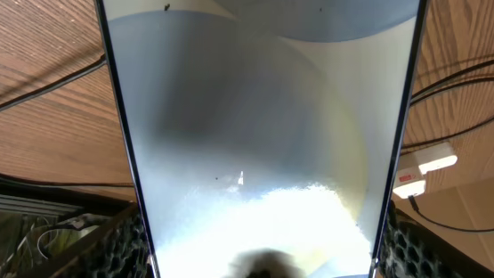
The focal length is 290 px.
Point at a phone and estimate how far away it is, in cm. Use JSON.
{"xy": [263, 45], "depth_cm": 6.6}
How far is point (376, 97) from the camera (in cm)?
7.0
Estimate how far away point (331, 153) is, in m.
0.076
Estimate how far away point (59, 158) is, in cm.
30.2
